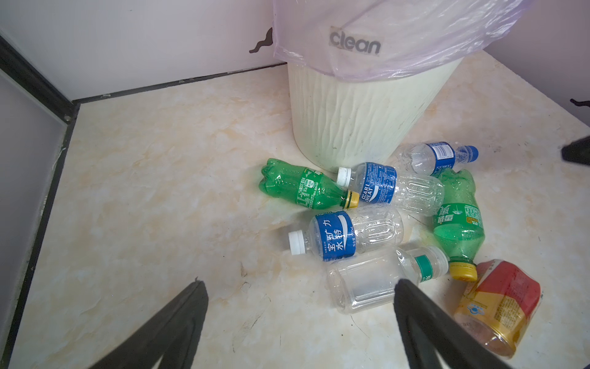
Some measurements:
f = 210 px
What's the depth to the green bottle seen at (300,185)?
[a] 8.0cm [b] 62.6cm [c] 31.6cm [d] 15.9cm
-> c
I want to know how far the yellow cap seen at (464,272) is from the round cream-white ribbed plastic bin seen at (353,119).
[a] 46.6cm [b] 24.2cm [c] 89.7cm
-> b
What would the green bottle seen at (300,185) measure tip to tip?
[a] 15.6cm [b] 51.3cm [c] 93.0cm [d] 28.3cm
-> a
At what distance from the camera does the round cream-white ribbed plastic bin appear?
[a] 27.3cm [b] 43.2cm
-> a
